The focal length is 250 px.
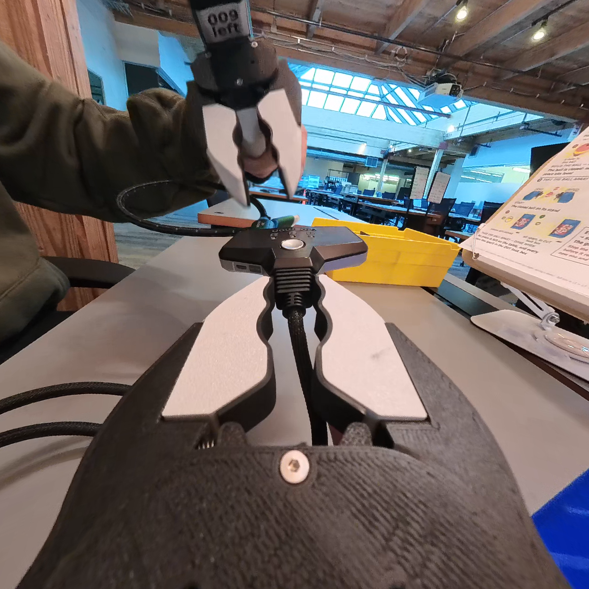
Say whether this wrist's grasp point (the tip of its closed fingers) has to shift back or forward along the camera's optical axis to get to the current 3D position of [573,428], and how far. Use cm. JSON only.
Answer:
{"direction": "forward", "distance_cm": 8.7}

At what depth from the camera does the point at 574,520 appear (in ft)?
0.303

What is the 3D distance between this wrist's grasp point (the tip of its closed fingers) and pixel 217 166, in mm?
120

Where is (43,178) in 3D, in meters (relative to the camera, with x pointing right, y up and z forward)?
(-0.326, 0.151, 0.321)

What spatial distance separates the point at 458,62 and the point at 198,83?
249.82 inches

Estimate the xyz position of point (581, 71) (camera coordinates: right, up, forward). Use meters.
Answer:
(4.853, 3.774, 4.179)

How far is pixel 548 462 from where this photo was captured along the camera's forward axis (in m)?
0.196

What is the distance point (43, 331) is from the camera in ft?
0.963

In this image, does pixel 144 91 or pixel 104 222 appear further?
pixel 104 222

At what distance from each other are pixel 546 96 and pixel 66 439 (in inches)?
304.44

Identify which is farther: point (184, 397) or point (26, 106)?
point (26, 106)

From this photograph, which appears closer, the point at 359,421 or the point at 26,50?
the point at 359,421

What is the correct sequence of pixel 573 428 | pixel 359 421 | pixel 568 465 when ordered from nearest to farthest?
1. pixel 359 421
2. pixel 568 465
3. pixel 573 428

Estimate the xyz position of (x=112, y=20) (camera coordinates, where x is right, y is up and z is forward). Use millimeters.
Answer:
(-2827, 4256, 3837)

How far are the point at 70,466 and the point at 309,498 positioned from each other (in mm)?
186

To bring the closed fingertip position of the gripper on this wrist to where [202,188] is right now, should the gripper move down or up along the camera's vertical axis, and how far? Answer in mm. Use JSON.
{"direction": "up", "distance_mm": 141}

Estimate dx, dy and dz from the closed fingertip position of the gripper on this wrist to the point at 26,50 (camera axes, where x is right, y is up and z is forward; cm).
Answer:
(-63.6, 57.2, 44.2)

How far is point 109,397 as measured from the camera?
0.197m

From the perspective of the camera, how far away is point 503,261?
1.195ft

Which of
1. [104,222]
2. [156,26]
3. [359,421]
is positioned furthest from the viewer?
[156,26]

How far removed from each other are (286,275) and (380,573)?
0.115 m

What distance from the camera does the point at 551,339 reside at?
0.373m

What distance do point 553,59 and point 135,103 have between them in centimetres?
695.0

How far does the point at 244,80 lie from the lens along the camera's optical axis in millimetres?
204

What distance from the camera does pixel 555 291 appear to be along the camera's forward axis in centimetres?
28.2

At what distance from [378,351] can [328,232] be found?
0.115m

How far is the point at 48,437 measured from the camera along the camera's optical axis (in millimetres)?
163
